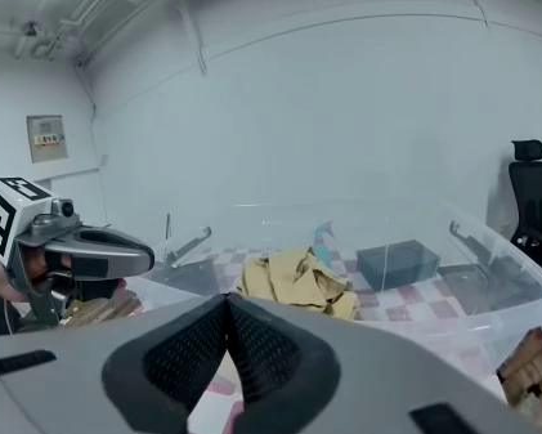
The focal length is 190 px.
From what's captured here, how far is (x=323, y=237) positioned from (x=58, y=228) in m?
0.58

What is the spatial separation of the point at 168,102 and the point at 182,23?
0.82m

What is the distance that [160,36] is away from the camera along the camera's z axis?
126.8cm

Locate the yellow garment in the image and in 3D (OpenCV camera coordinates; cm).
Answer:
[307,282], at (7.2, 12.8, 38.0)

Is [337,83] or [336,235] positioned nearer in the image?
[336,235]

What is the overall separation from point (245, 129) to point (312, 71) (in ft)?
2.30

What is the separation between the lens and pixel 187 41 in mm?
1279

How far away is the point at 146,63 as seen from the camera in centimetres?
139.2

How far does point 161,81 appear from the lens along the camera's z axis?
1.45 metres

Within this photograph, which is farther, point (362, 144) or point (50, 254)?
point (362, 144)

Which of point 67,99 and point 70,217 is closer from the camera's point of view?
point 70,217

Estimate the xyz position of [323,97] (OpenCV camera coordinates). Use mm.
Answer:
(429, -882, 1323)

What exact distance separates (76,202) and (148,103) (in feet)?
5.00

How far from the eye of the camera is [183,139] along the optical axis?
162.2cm

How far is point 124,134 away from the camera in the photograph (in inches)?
67.71

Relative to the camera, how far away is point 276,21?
1.15 metres

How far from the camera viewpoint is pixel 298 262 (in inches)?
16.84

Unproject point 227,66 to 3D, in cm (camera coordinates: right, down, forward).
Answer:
(-31.7, -127.0, 133.4)
